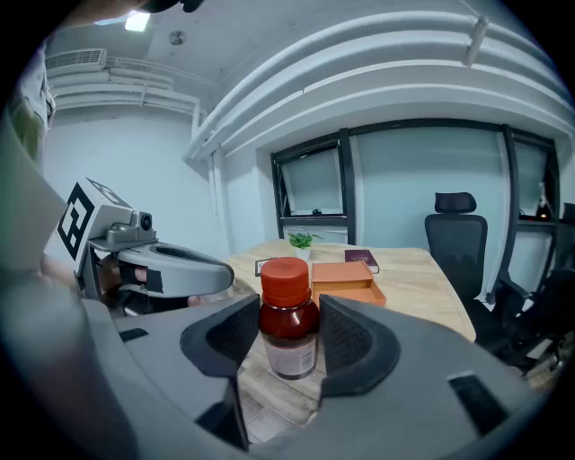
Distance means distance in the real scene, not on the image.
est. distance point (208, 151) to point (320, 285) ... 2.10 meters
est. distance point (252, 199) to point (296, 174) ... 0.65 meters
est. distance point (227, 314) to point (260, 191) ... 1.61 meters
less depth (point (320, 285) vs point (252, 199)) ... point (320, 285)
